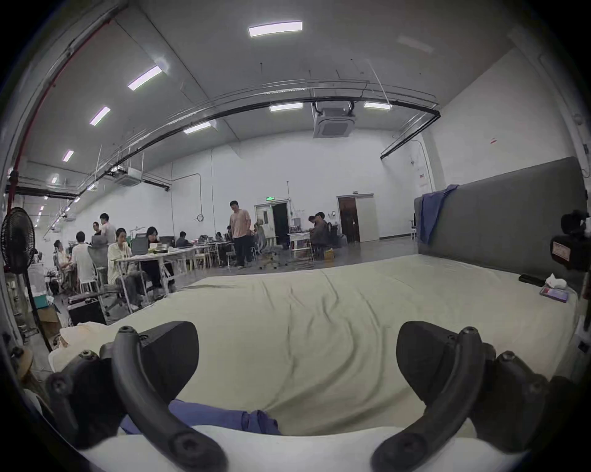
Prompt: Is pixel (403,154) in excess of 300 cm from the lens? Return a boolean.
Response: True

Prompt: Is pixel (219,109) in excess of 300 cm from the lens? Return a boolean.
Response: True

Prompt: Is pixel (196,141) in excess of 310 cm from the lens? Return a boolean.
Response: True

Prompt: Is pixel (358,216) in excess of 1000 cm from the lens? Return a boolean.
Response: False

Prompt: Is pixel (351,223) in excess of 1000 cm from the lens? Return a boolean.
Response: False

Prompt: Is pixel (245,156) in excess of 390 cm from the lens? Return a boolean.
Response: True

